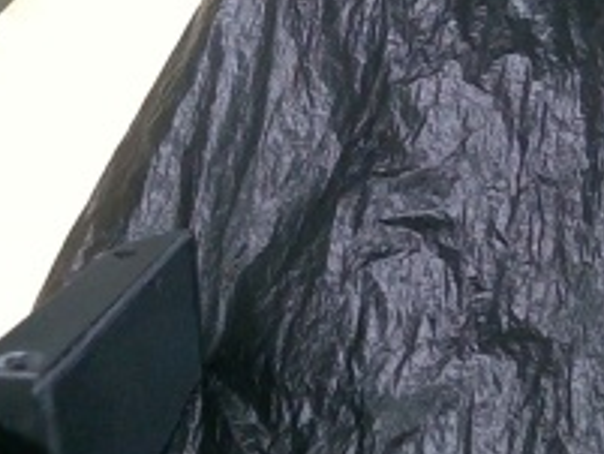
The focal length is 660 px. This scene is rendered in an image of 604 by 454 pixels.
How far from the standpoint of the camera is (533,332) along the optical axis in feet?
0.286

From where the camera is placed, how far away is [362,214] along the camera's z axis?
0.098 meters

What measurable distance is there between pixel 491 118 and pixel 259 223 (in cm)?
4.1

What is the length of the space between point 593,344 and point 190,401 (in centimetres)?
5.5

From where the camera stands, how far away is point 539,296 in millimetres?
89

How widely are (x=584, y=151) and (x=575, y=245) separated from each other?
0.66 inches

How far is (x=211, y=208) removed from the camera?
10.2 cm

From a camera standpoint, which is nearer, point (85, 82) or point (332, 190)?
point (332, 190)

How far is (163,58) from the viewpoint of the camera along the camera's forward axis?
0.135m

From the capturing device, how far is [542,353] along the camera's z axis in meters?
0.086

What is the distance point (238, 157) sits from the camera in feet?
0.345

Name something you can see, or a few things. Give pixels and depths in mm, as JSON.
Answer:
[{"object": "black bag", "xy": [473, 230], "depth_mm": 95}]

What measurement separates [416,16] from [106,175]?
0.061 metres

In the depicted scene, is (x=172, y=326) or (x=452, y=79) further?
(x=452, y=79)

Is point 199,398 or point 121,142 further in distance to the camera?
point 121,142

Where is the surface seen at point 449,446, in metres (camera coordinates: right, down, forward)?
(0.019, 0.028, 0.082)

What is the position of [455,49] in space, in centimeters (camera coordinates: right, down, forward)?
(2.8, -3.2, 11.4)

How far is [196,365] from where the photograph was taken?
0.282ft
